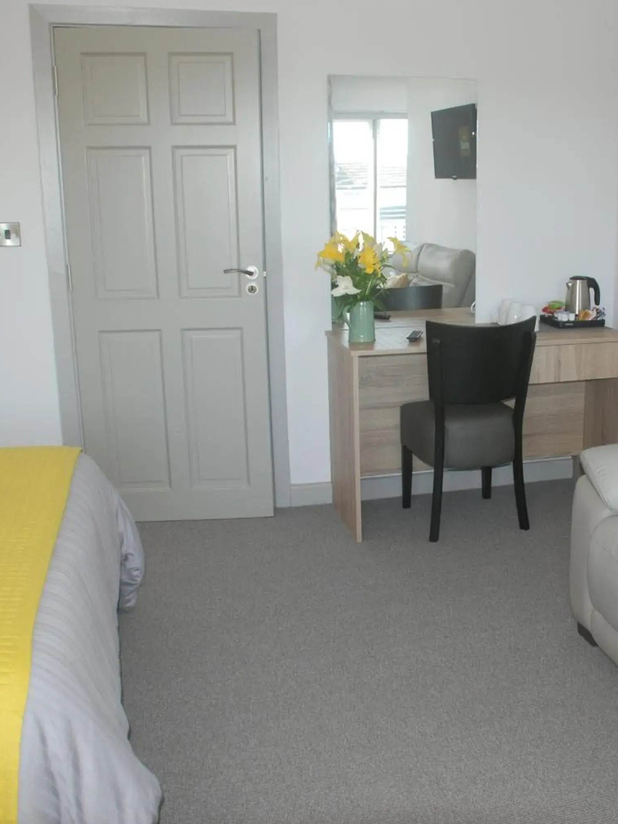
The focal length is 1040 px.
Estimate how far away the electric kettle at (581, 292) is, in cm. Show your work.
Endpoints: (577, 275), (577, 314)
Physical size ≈ 17.2 cm
Apparent size = 314 - 275 = 39 px
Distance = focal length * physical size / apparent size = 1040 * 17.2 / 39 = 458.7 cm
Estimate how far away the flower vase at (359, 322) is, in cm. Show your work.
Endpoints: (360, 301), (362, 344)
Physical size ≈ 17.5 cm
Apparent size = sqrt((362 - 360)^2 + (344 - 301)^2) = 43 px
Distance = focal length * physical size / apparent size = 1040 * 17.5 / 43 = 423.3 cm
